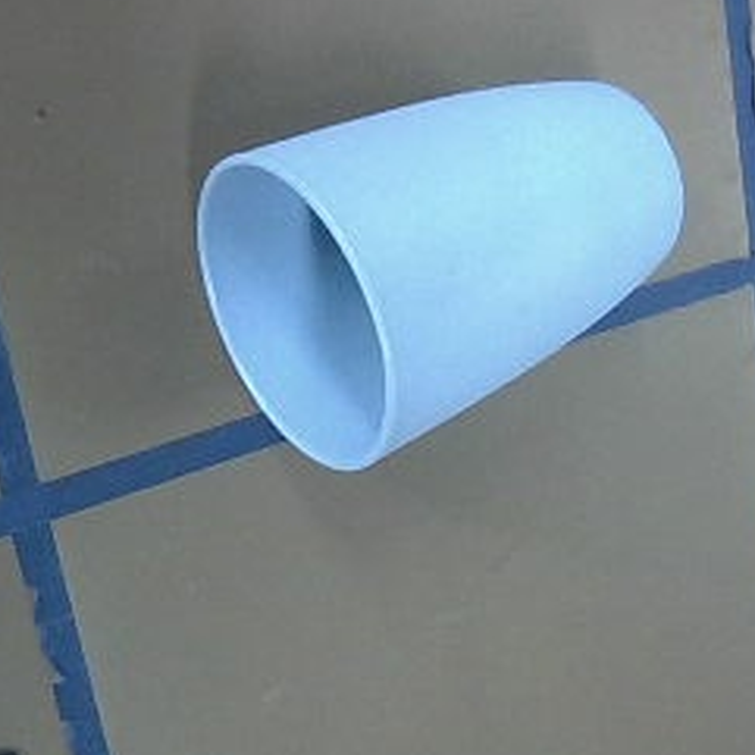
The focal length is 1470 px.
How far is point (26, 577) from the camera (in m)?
0.36
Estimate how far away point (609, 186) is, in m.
0.35
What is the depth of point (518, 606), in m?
0.43
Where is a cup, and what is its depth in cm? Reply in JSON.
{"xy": [402, 255], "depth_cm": 30.6}
